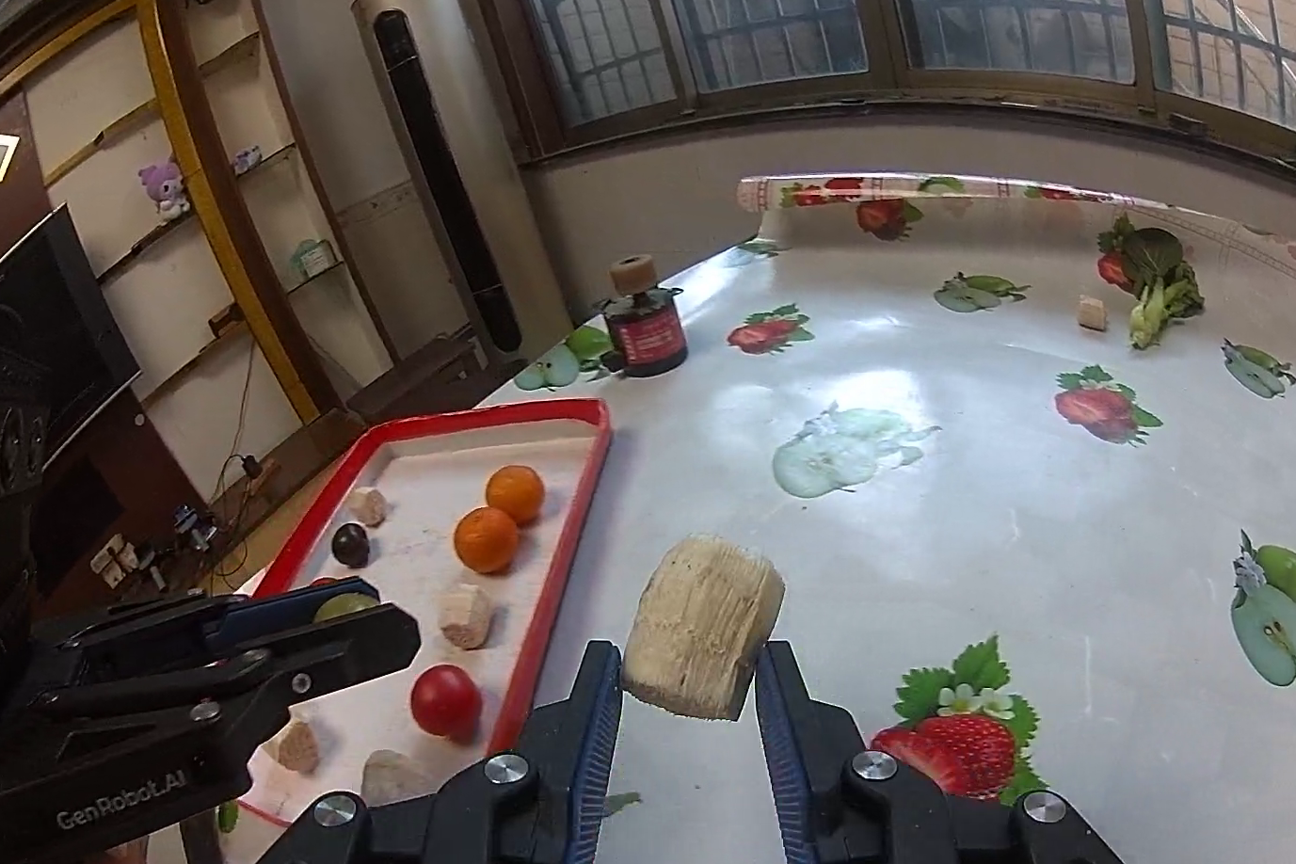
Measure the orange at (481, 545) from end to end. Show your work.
Physical size ≈ 3.6 cm
Edges: (470, 569), (500, 510)
Size in the image = √((500 - 470)² + (569 - 510)²) = 66 px
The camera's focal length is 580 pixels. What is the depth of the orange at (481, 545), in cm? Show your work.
Depth = focal length · physical size / size in the image = 580 · 3.6 / 66 = 31.6 cm
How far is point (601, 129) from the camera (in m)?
1.737
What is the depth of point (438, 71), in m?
1.346
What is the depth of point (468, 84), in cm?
144.5
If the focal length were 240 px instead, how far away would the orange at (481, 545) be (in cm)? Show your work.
Depth = focal length · physical size / size in the image = 240 · 3.6 / 66 = 13.1 cm
